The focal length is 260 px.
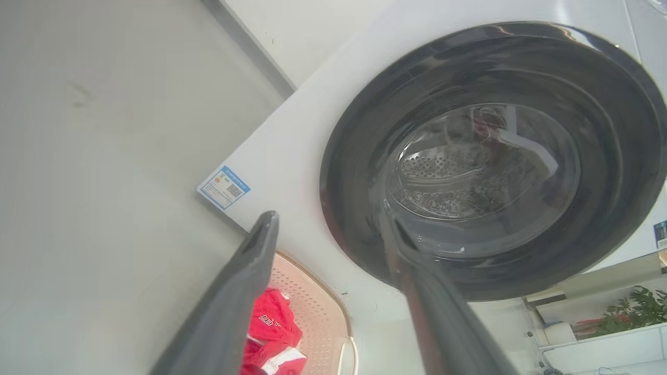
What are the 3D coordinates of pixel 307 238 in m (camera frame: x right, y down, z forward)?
(-0.062, 0.089, 0.565)

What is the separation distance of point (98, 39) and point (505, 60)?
81.7 centimetres

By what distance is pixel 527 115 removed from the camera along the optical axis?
0.332 m

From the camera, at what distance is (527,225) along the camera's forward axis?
426mm

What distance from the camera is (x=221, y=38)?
0.939 m

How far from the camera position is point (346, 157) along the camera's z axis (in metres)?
0.392

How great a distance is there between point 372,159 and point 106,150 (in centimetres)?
50.3

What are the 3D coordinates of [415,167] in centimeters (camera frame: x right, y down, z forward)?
(13.5, -5.2, 43.0)

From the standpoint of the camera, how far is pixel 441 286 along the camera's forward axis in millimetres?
68

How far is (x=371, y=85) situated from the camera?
334 mm

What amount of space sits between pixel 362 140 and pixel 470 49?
0.167m

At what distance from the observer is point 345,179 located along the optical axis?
41.7 centimetres

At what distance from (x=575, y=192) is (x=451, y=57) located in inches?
10.92

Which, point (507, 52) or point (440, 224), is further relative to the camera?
point (440, 224)

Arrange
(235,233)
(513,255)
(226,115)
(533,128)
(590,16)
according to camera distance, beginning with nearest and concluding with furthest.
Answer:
(590,16), (533,128), (513,255), (235,233), (226,115)

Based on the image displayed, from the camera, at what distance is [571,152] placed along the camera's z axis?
336 mm

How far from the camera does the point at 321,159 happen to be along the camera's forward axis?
0.435 m

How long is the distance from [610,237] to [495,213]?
15.5 cm

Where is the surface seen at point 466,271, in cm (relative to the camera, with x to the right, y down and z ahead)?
(23.6, 13.2, 45.8)

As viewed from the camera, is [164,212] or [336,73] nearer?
[336,73]

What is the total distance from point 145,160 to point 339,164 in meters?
0.420

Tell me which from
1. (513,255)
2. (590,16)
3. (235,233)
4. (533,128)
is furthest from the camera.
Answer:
(235,233)

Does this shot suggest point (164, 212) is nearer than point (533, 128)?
No
